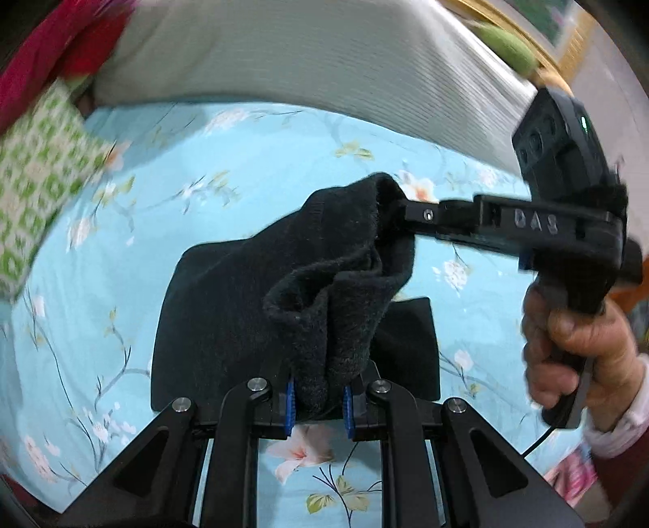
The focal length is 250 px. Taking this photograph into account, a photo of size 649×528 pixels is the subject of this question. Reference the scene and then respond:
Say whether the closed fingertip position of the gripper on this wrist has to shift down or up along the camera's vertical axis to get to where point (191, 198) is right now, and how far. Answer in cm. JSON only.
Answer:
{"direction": "up", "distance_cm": 13.9}

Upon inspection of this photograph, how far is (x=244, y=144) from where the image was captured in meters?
0.362

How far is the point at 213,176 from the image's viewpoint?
1.107 feet

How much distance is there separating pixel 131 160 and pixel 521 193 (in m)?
0.937

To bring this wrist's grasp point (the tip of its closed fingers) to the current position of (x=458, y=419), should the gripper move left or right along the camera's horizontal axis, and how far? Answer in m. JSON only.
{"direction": "right", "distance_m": 0.041}

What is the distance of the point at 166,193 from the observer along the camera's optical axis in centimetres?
31.3

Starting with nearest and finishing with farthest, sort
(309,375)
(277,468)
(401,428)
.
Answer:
(401,428) < (309,375) < (277,468)

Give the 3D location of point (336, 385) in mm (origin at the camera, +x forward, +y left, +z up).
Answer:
(85, -6, -42)

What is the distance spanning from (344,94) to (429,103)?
183mm

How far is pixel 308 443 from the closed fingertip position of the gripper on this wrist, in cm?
15.8

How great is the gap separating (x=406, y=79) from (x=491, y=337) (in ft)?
1.586

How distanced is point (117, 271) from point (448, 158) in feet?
2.152

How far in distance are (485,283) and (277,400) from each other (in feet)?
1.198

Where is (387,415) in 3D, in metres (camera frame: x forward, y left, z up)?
(0.065, -0.020, -0.044)

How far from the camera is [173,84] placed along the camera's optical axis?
0.346 m

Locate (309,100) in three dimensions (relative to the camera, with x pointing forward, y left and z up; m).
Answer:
(0.415, 0.024, 0.339)

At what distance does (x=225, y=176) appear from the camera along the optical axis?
340mm

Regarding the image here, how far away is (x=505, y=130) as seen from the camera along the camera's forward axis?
1.438 ft

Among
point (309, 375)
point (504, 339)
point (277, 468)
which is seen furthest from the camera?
point (504, 339)

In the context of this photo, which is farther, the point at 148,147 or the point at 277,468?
the point at 148,147

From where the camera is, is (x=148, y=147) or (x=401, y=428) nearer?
(x=401, y=428)

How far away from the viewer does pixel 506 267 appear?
35.2cm

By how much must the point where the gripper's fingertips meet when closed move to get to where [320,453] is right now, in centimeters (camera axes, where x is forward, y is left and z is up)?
(7.1, 0.1, -14.8)

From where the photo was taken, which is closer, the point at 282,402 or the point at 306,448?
the point at 282,402

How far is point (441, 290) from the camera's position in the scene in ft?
0.985

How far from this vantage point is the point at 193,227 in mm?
299

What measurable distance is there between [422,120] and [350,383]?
56.0cm
